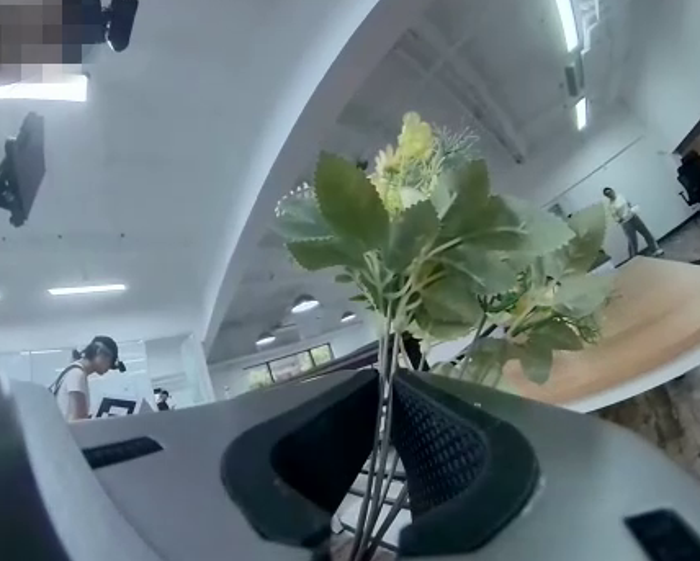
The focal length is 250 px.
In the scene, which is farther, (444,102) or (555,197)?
(555,197)

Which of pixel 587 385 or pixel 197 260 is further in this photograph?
pixel 197 260

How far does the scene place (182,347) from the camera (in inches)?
183.99

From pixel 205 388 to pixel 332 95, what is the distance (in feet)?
16.414

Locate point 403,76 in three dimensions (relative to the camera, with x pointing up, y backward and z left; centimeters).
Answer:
(228.3, -216.6, -53.7)

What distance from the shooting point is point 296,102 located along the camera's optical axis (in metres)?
1.105

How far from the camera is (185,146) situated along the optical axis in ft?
7.065

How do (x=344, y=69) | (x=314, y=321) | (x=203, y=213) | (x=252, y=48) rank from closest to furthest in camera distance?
(x=344, y=69)
(x=252, y=48)
(x=203, y=213)
(x=314, y=321)

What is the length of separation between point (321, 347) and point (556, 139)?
7.589m

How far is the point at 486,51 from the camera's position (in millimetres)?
1935

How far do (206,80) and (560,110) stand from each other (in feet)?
19.015

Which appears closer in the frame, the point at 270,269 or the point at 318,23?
the point at 318,23

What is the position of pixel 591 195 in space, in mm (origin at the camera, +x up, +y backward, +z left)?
(1589, -3386, -4825)

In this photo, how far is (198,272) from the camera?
404.3 cm

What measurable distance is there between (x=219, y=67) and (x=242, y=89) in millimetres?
289

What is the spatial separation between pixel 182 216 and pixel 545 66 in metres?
5.681

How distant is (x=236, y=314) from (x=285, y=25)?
5696 millimetres

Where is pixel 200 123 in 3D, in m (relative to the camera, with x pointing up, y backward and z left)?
(1.473, -1.990, 1.526)

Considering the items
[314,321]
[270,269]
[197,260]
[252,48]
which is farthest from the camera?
[314,321]

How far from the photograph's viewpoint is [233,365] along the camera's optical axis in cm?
670.9

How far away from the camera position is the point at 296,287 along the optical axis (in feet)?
19.101

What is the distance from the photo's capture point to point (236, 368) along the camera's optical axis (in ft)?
21.914

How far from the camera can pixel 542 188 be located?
424.2 centimetres
